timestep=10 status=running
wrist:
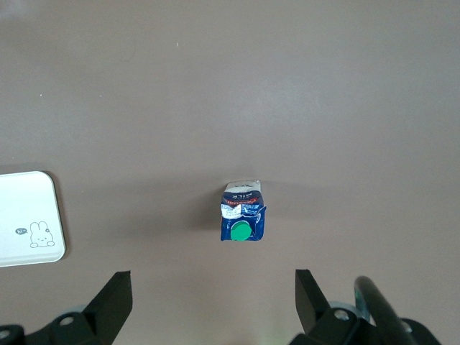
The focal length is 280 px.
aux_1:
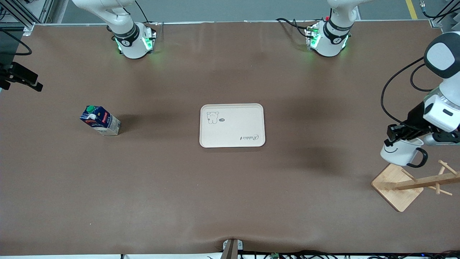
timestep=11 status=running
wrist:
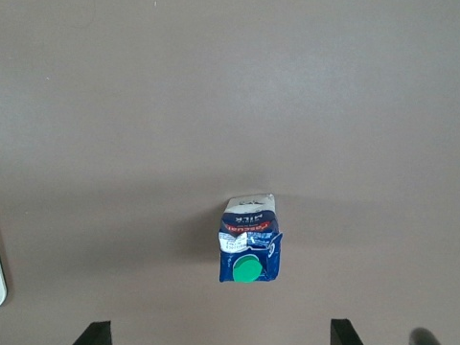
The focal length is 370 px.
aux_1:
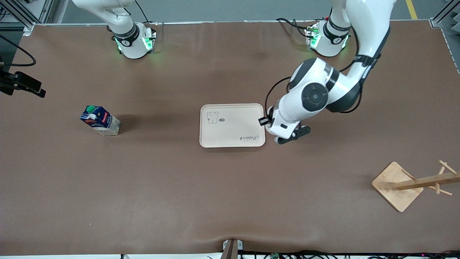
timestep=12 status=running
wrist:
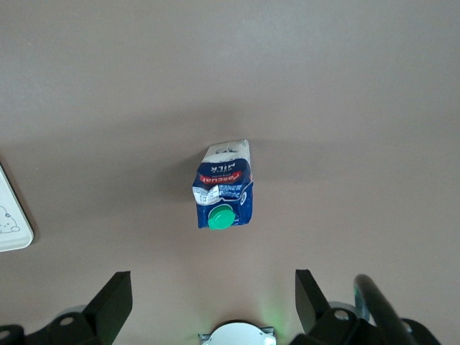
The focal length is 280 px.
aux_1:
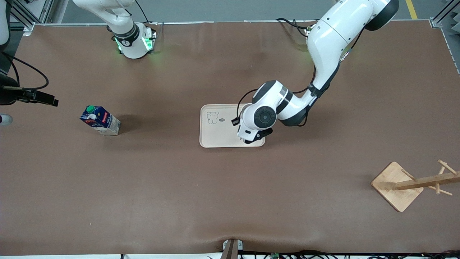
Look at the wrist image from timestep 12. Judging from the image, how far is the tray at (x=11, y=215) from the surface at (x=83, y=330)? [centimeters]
62 centimetres
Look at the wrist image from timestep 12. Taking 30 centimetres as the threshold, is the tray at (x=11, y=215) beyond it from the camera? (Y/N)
Y
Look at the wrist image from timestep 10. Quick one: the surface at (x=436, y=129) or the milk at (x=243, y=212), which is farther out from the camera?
the surface at (x=436, y=129)
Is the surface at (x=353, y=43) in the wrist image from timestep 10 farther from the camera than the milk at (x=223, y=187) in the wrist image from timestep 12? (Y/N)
Y
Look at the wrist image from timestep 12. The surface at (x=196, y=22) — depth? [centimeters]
45 centimetres
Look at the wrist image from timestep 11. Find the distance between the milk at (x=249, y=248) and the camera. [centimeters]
42 centimetres
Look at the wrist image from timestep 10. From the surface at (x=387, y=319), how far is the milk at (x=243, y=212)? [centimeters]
29 centimetres
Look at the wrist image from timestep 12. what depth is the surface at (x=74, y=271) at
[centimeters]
63 centimetres
